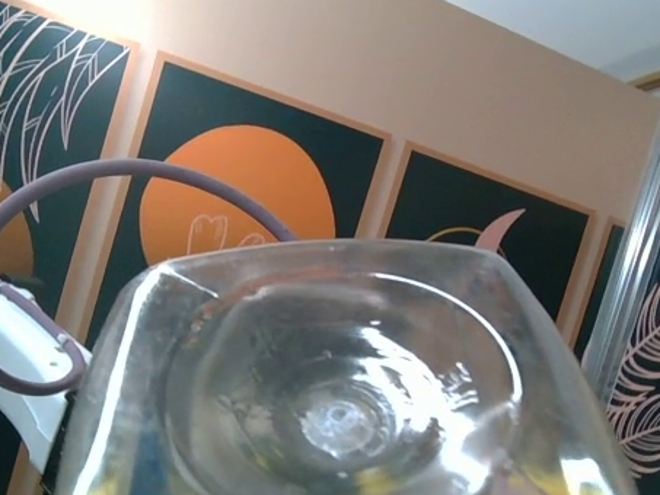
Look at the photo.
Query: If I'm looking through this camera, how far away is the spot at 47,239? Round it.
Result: About 72 cm from the camera.
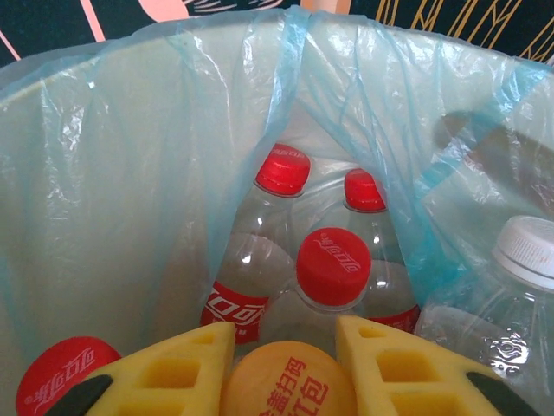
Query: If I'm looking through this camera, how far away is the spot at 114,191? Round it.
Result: About 14 cm from the camera.
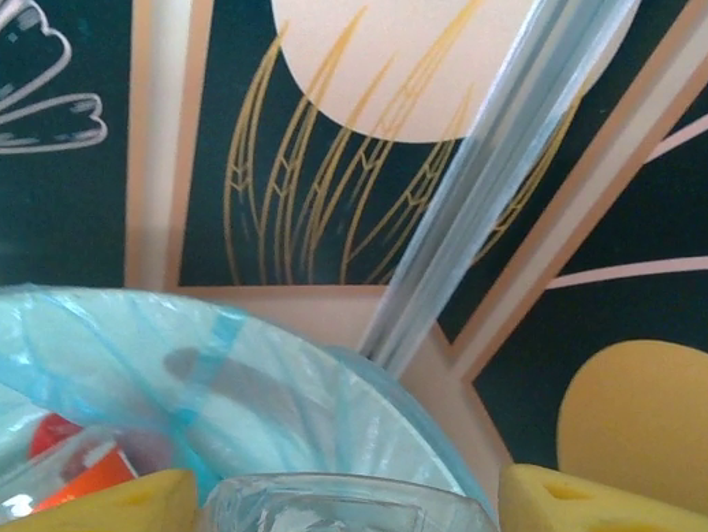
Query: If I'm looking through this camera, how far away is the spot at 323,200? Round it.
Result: About 44 cm from the camera.
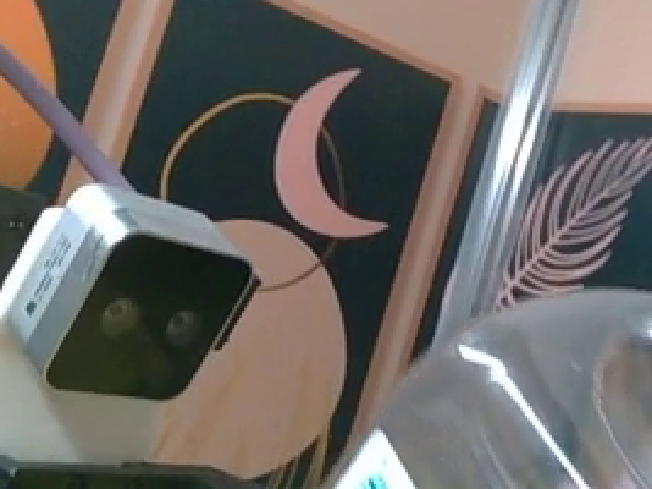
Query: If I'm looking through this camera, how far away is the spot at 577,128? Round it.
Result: About 97 cm from the camera.
